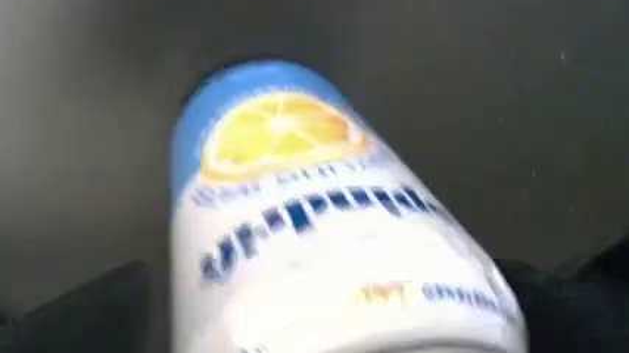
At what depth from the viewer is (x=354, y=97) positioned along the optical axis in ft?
0.586

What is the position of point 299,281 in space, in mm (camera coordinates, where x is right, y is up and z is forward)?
(-2, -16, 73)

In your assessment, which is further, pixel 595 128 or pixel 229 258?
pixel 595 128

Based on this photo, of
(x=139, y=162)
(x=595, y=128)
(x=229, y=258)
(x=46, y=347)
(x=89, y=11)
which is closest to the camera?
(x=46, y=347)

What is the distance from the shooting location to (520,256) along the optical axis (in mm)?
241

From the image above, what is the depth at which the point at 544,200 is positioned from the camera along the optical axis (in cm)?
22.5

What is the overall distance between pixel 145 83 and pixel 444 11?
4.13 inches

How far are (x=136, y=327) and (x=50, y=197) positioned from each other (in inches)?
4.12

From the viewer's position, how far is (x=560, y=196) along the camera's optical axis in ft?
0.742

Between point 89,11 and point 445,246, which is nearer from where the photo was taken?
point 445,246

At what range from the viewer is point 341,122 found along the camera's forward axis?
0.376 feet

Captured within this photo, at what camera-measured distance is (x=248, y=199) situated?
9.1cm

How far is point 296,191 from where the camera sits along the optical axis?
8.9 centimetres

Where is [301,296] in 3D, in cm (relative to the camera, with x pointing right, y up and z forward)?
(-0.2, -1.8, 7.1)

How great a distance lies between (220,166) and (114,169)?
0.085 m

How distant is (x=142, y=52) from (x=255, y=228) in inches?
3.79

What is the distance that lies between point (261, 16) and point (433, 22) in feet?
0.197

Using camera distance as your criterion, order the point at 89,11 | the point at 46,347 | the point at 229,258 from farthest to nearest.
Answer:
the point at 89,11 > the point at 229,258 > the point at 46,347

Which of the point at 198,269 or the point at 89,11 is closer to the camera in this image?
the point at 198,269

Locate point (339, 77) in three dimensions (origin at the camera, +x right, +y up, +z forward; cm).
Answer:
(0.8, 3.5, 17.3)

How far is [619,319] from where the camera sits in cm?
7.7

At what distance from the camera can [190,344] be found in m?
0.078

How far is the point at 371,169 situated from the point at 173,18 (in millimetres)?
92
